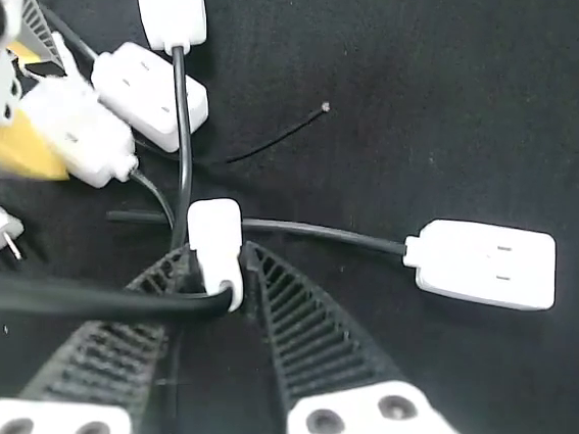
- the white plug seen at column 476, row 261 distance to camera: 184 mm.
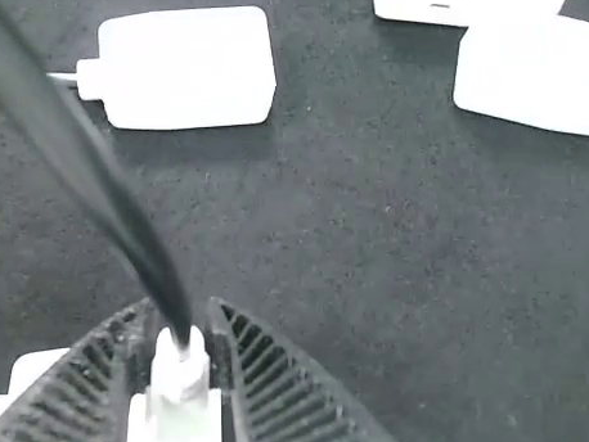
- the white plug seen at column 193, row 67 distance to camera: 163 mm.
